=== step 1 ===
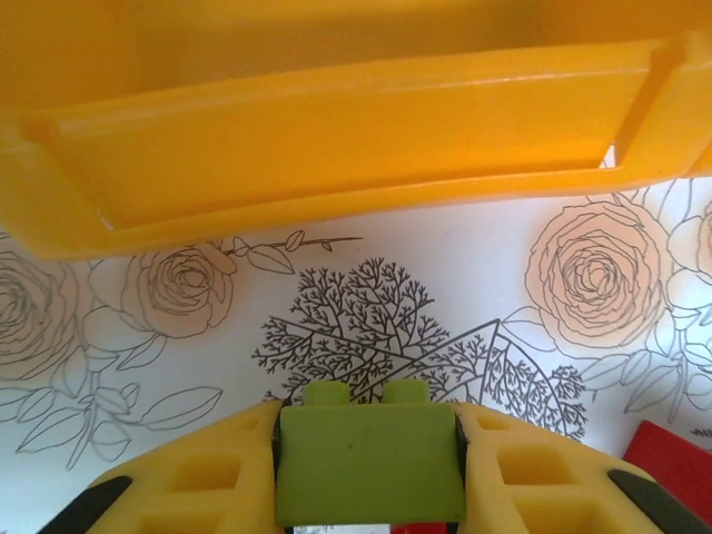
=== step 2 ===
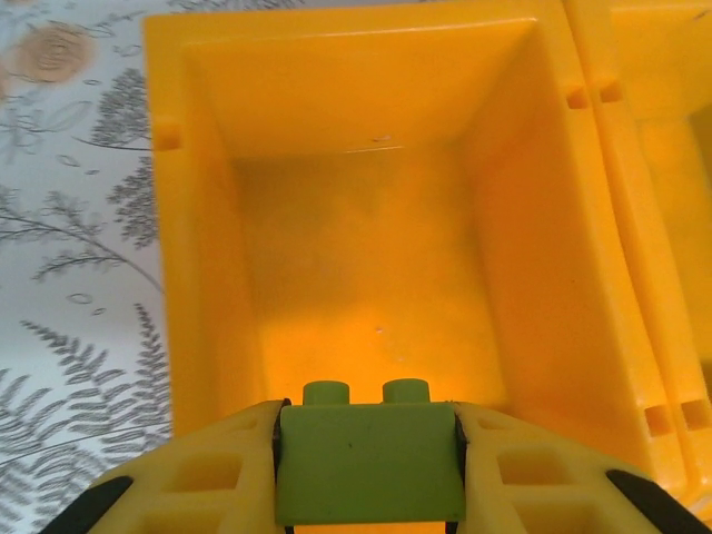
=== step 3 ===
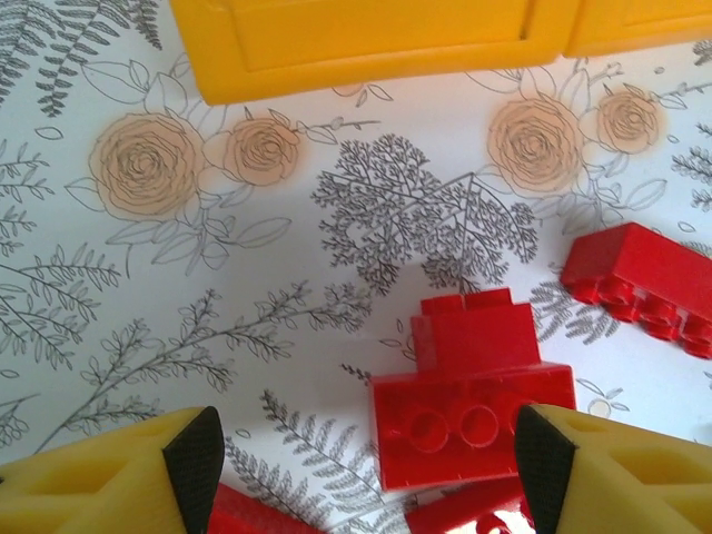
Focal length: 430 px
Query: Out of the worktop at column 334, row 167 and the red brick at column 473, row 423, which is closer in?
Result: The red brick
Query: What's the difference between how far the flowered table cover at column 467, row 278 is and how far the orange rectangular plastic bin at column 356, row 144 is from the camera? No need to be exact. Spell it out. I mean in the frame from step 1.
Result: Four centimetres
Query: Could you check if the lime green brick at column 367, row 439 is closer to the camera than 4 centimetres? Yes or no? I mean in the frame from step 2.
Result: No
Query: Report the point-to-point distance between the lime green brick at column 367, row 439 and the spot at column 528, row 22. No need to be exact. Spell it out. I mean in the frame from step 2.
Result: Twelve centimetres
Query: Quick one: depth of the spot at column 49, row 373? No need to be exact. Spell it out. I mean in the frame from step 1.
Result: Ten centimetres
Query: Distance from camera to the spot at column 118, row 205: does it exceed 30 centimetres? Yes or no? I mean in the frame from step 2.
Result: No
